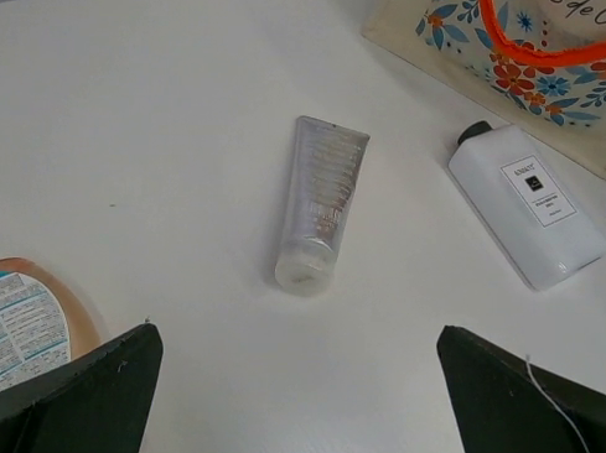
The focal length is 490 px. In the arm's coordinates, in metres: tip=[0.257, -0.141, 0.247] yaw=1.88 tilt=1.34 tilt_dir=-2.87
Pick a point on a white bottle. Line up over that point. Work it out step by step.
White bottle: at (543, 229)
Where the gripper would land: (245, 444)
Offset right in the picture ≈ 0.257 m
Offset up in the picture ≈ 0.192 m
Picture right, in the arm's axes = (cos(yaw), sin(yaw)) = (cos(1.88), sin(1.88)) = (-0.304, 0.953)
Picture up, in the arm's axes = (-sin(yaw), cos(yaw)) = (-0.953, -0.304)
Move = offset right × picture right + offset up × picture up = 0.257 × (-0.304, 0.953) + 0.192 × (-0.953, -0.304) = (-0.261, 0.187) m
Goal = tip + move = (0.257, -0.141) + (-0.261, 0.187) = (-0.004, 0.046) m
Length of the move = √((-0.261)² + 0.187²) = 0.321 m
Lined up to begin with (within 0.02 m)? 0.321 ≥ 0.02, so no
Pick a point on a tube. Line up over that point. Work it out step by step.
Tube: at (330, 150)
Where the gripper would land: (245, 444)
Offset right in the picture ≈ 0.061 m
Offset up in the picture ≈ 0.270 m
Picture right, in the arm's axes = (cos(yaw), sin(yaw)) = (cos(1.88), sin(1.88)) = (-0.304, 0.953)
Picture up, in the arm's axes = (-sin(yaw), cos(yaw)) = (-0.953, -0.304)
Move = offset right × picture right + offset up × picture up = 0.061 × (-0.304, 0.953) + 0.270 × (-0.953, -0.304) = (-0.276, -0.024) m
Goal = tip + move = (0.257, -0.141) + (-0.276, -0.024) = (-0.019, -0.165) m
Length of the move = √((-0.276)² + (-0.024)²) = 0.277 m
Lined up to begin with (within 0.02 m)? 0.277 ≥ 0.02, so no
